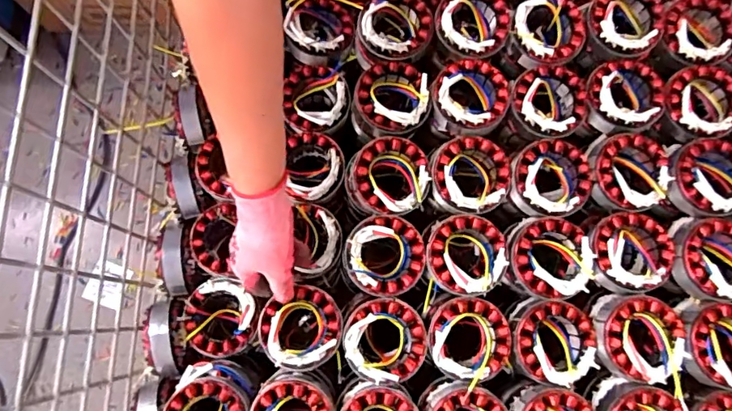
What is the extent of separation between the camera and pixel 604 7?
59.4cm

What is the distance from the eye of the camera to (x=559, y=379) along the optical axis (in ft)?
1.699

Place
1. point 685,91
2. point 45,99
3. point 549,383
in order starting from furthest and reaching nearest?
point 45,99 > point 685,91 > point 549,383

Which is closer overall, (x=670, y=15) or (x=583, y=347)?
(x=583, y=347)

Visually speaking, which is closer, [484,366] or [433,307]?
[484,366]

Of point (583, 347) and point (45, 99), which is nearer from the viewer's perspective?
point (583, 347)

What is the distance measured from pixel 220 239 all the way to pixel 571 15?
0.508m

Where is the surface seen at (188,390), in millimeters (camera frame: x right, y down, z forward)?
(-182, 189, 523)

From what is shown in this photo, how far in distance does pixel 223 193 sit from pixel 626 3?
53.3 centimetres

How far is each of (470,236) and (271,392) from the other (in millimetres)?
278

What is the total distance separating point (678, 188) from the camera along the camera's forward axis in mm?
570

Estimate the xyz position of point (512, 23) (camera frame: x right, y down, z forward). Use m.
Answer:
(0.172, -0.215, 0.601)

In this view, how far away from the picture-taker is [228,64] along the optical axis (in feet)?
1.174

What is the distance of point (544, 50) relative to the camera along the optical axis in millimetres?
590

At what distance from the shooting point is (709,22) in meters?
0.614

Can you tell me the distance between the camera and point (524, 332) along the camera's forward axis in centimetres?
54.4

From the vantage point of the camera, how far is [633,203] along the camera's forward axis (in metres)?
0.571

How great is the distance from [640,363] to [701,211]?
183mm

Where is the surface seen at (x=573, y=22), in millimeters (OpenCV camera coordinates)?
(246, -217, 606)

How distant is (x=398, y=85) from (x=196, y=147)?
0.847 ft

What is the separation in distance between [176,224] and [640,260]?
55.3 centimetres

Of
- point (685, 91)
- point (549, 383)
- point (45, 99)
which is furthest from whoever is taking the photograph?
point (45, 99)

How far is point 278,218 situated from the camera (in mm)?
464
